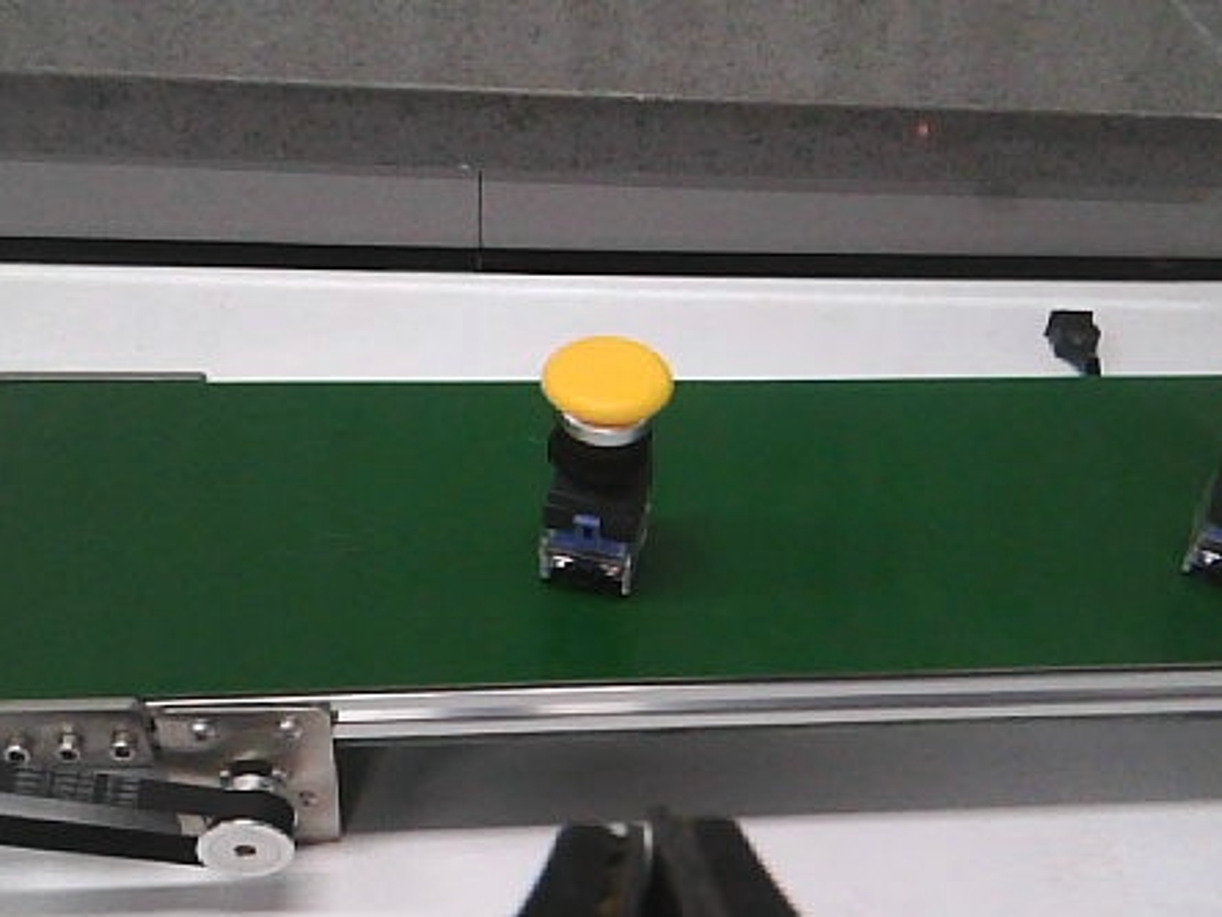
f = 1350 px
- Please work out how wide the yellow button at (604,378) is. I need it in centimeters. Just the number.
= 3.7
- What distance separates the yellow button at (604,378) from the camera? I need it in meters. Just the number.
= 0.384
